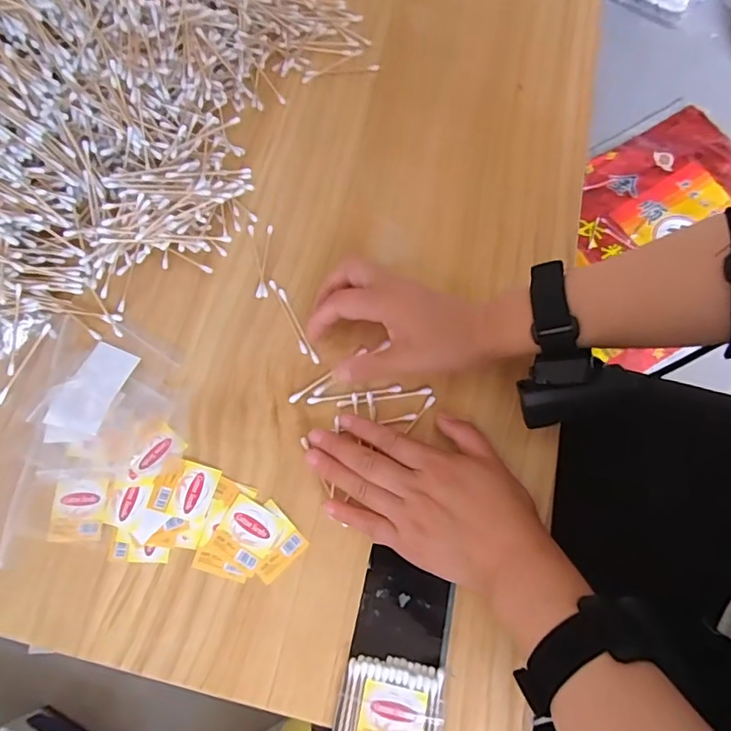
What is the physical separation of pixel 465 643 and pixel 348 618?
3.05 inches

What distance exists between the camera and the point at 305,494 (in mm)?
372

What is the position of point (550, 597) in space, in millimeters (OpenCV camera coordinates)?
(101, 126, 284)

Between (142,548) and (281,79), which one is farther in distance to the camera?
(281,79)

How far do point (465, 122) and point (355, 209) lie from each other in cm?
14.6

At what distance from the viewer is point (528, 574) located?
0.974 ft

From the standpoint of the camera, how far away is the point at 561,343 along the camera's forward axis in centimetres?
33.6

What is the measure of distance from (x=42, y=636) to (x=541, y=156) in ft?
1.786

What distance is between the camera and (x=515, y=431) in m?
0.385

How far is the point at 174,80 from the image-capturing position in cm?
47.5

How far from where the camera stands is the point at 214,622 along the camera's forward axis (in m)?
0.344

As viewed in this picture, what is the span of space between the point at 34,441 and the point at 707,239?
1.507 feet

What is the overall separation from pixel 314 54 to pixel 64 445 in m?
0.430

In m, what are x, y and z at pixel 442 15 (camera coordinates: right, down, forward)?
(0.083, -0.377, 0.560)

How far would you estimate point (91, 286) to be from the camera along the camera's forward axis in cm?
43.4

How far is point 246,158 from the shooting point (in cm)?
47.5

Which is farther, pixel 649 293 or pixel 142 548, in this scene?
pixel 142 548

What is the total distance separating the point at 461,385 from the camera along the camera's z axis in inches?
15.35

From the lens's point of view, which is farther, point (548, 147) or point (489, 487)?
point (548, 147)

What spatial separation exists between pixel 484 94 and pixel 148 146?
31.8 cm

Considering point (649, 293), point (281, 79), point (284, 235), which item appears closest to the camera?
point (649, 293)

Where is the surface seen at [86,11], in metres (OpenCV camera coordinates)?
(-0.223, -0.283, 0.415)

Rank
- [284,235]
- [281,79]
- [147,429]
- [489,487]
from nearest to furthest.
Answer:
[489,487]
[147,429]
[284,235]
[281,79]
